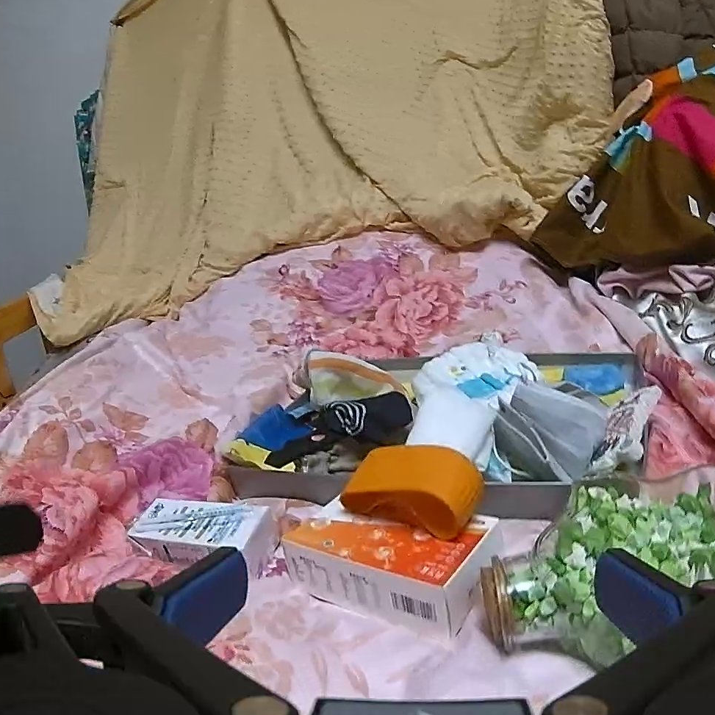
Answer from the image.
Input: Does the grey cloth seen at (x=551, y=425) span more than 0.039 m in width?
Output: Yes
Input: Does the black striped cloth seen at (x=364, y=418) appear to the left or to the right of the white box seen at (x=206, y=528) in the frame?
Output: Right
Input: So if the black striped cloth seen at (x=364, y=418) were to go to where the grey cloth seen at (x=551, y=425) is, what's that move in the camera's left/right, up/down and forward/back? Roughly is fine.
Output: Right: 0.14 m, down: 0.01 m and back: 0.03 m
